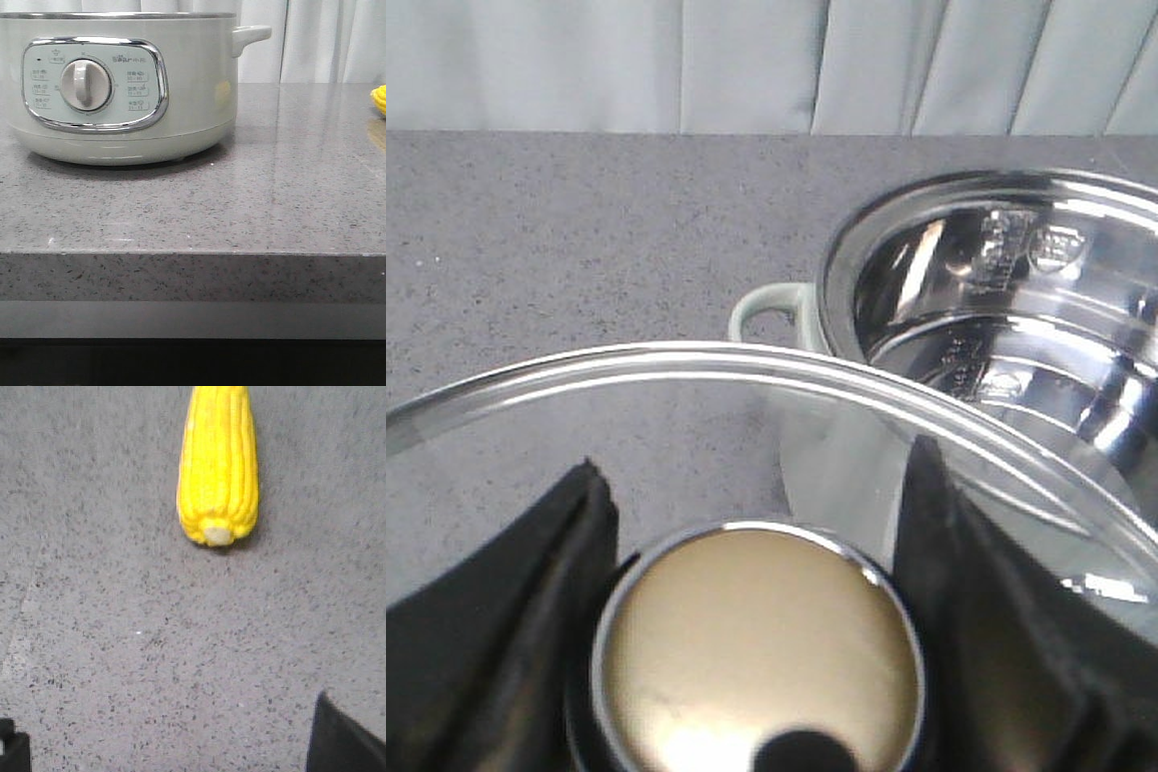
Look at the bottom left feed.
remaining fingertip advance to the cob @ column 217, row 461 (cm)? 22.6 cm ahead.
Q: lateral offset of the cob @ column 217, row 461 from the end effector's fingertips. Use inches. Around 1.3 in to the right.
